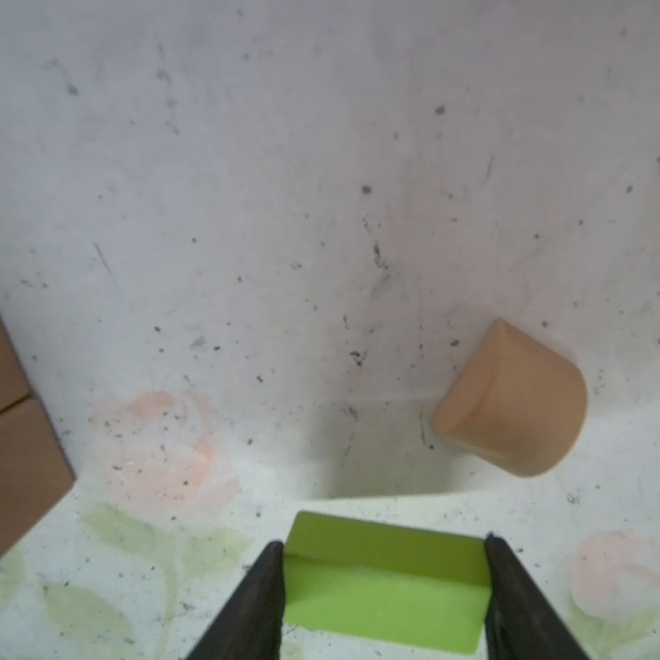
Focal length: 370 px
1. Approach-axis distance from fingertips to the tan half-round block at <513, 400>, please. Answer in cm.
1.4cm
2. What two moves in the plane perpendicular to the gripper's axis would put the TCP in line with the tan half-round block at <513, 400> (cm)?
3.2cm to the right, 3.6cm up
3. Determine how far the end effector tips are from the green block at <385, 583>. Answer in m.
0.008m
